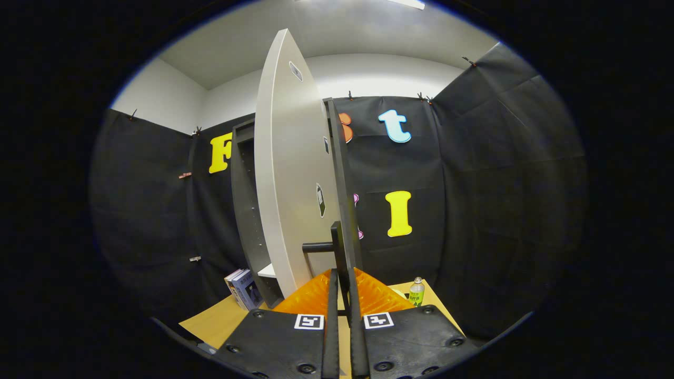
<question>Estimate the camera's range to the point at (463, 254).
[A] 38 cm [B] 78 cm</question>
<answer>B</answer>
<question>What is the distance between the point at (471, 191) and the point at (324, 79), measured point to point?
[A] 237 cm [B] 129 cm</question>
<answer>B</answer>
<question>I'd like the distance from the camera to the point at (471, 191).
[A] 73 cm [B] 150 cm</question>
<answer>A</answer>
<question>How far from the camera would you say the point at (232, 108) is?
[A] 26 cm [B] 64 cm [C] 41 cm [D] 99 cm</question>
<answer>D</answer>
